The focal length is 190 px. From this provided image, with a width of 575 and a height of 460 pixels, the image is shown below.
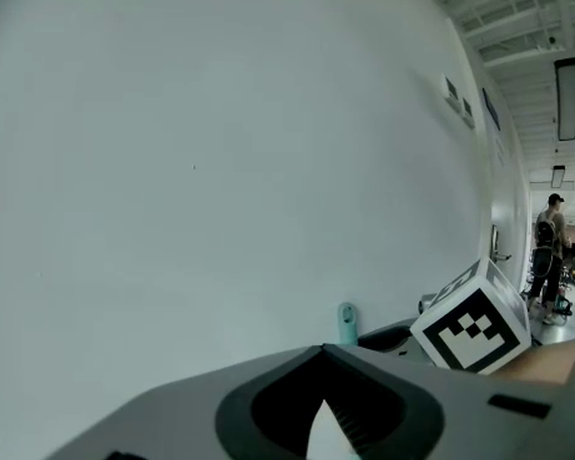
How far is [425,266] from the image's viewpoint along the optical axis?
288mm

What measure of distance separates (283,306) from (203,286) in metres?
0.083

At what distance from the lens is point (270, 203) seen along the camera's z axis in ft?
0.615

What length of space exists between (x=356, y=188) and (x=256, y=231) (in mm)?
134

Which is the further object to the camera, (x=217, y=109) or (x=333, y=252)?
(x=333, y=252)

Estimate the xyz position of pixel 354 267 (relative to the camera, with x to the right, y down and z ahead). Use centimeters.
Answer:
(8.5, 4.7, 22.5)

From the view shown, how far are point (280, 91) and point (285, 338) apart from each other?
27.5cm

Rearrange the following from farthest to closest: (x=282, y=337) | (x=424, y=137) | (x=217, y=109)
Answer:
(x=424, y=137)
(x=282, y=337)
(x=217, y=109)

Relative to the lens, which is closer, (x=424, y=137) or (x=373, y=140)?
(x=373, y=140)

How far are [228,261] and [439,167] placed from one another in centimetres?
42.1

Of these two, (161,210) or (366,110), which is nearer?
(161,210)

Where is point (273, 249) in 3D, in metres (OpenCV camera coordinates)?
(-0.014, 0.020, 0.188)

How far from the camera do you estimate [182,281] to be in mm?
158

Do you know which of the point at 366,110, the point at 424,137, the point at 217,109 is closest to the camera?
the point at 217,109

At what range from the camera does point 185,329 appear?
0.156 meters

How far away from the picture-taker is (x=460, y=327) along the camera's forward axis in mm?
81

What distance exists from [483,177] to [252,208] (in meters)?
0.734

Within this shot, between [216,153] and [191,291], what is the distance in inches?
4.92

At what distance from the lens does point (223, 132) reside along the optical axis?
0.561ft

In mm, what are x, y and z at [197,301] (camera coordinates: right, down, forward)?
(-84, 63, 162)

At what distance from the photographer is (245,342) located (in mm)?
175

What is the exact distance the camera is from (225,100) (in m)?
0.170

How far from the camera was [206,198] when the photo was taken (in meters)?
0.167
